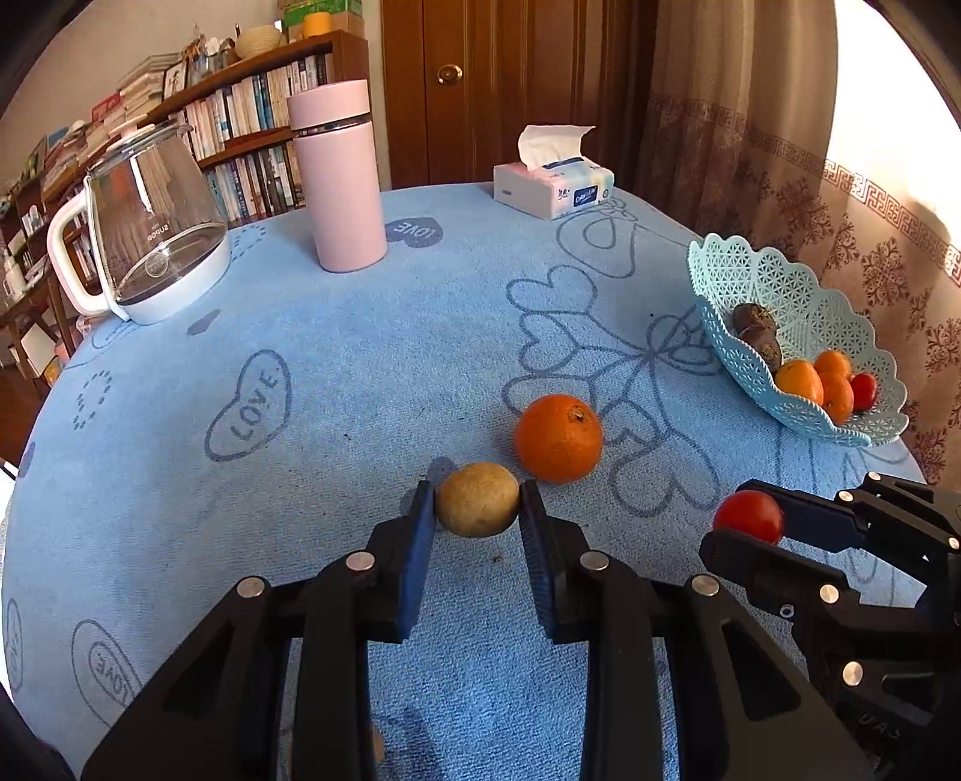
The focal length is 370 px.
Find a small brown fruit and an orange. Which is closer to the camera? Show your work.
Small brown fruit: at (475, 503), depth ≈ 11.1 cm
Orange: at (558, 435), depth ≈ 14.7 cm
Depths: 11.1 < 14.7
Closer to the camera: small brown fruit
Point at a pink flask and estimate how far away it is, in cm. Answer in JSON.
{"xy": [331, 125], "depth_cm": 19.8}
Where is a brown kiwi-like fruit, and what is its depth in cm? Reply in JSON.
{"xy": [745, 315], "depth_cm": 22.6}
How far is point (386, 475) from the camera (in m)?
0.166
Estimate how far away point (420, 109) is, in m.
0.875
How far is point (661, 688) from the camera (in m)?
0.096
